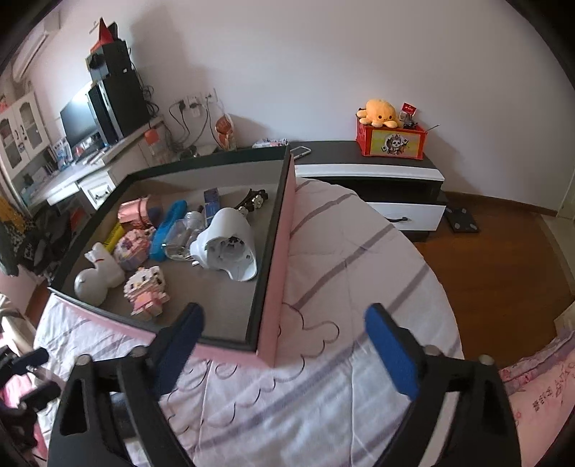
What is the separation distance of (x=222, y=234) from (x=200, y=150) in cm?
118.0

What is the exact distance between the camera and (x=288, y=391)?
0.129 metres

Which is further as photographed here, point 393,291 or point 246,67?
point 246,67

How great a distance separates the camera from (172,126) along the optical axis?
1.058 meters

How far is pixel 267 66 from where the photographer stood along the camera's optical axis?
81.7 cm

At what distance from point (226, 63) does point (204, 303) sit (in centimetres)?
116.9

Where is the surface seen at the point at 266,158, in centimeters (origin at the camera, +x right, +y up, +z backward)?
(-2.1, 11.1, -26.6)

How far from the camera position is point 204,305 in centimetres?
18.2

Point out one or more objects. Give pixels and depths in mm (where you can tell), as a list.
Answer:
- bedspread [359,259]: 194 mm
- floor [503,273]

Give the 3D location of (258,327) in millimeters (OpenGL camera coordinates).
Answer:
(-13, -44, -114)

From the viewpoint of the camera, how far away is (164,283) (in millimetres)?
192

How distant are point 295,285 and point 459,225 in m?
1.412

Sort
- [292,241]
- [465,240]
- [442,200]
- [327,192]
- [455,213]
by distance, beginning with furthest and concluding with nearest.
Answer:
1. [455,213]
2. [465,240]
3. [442,200]
4. [327,192]
5. [292,241]

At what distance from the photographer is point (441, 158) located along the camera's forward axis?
1038 millimetres

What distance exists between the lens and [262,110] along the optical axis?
3.297ft

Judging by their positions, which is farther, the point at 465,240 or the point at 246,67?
the point at 465,240

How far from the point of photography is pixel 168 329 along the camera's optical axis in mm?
80

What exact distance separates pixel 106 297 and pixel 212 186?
21.0 centimetres
